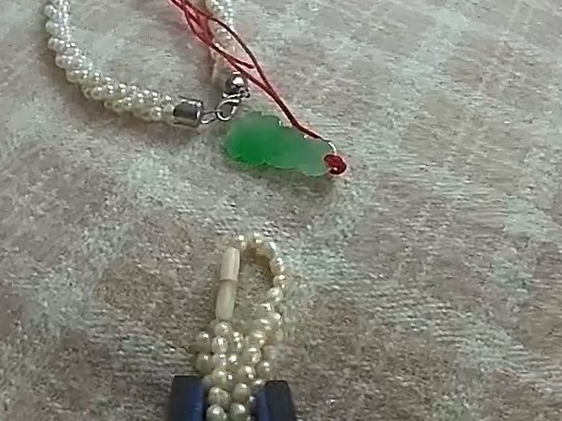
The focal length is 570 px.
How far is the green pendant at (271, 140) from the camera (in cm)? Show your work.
Physical span ≈ 2.9 cm
Edge pixels: (226, 134), (332, 149)
Span in pixels = √((332 − 226)² + (149 − 134)²) = 107 px
Distance = focal length × physical span ÷ span in pixels = 570 × 2.9 ÷ 107 = 15.4 cm
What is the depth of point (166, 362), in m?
0.126
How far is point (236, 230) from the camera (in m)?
0.142
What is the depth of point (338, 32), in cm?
18.0
